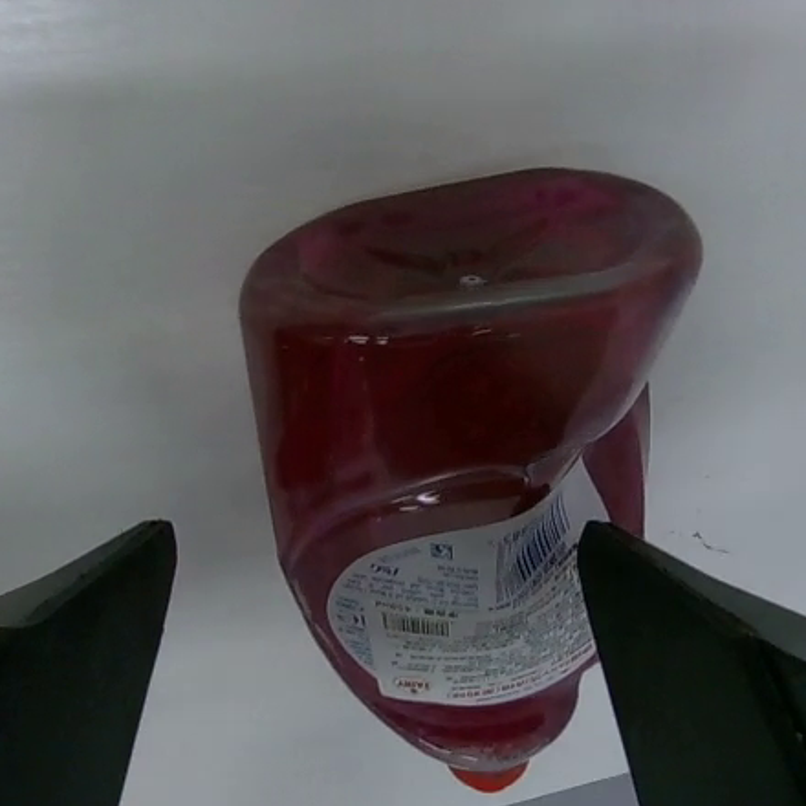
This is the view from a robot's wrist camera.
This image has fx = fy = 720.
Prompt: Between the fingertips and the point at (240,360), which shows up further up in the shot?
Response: the point at (240,360)

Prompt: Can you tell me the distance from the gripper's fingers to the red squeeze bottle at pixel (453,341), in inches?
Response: about 2.2in

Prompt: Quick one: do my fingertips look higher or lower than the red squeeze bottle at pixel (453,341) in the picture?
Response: lower

